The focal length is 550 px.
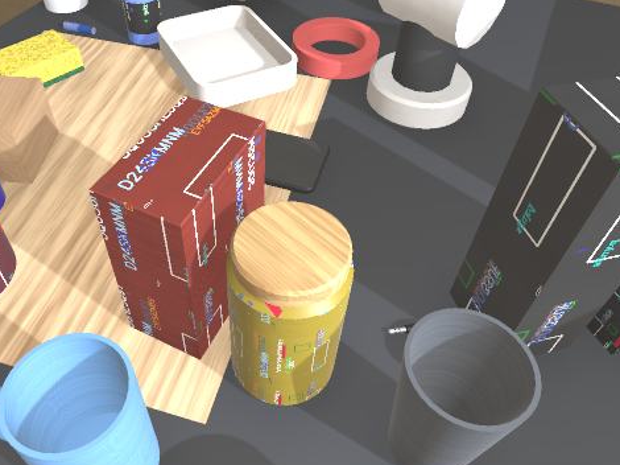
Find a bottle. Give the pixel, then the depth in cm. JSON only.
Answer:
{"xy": [140, 3], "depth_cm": 66.3}

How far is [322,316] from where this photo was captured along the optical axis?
0.320m

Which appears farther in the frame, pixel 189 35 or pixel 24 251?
pixel 189 35

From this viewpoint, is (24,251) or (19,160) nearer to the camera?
(24,251)

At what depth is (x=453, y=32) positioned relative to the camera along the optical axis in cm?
53.0

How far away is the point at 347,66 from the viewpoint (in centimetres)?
66.8

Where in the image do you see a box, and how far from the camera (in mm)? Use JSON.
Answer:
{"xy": [181, 218], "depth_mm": 307}

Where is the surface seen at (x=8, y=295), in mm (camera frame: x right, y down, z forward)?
(-250, 52, 443)

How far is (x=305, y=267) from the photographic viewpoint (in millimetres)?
312

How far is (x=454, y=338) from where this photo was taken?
0.350m

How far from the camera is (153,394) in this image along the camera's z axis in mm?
400

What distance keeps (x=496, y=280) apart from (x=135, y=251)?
0.253 metres

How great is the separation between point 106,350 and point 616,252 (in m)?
0.311

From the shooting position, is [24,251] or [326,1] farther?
[326,1]

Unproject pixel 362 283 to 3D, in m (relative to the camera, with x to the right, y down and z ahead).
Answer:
(0.044, 0.043, 0.481)

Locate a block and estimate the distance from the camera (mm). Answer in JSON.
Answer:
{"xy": [5, 126], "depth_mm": 476}

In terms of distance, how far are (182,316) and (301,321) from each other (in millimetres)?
106

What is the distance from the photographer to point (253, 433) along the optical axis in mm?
389

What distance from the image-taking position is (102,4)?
77.0 centimetres

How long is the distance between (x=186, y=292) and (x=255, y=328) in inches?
2.20
